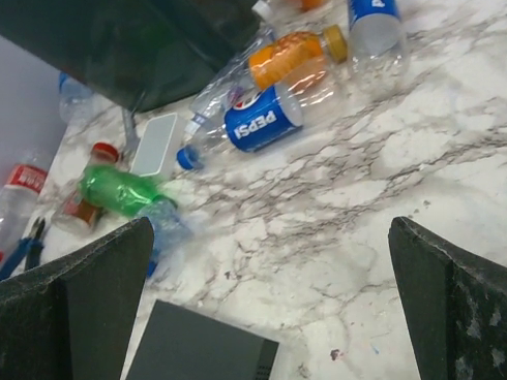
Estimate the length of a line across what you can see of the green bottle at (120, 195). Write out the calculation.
True span ~ 5.6 cm
Opposite edges: (115, 211), (129, 172)
Span in pixels = sqrt((129 - 115)**2 + (211 - 172)**2) = 41 px
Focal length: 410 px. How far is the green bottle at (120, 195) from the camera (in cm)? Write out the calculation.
Distance from the camera = focal length * true span / span in pixels = 410 * 5.6 / 41 = 56.0 cm
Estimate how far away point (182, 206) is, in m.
0.537
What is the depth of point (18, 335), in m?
0.077
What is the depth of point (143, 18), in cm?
48.1
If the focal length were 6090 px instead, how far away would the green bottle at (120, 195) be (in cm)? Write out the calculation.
Distance from the camera = focal length * true span / span in pixels = 6090 * 5.6 / 41 = 831.8 cm
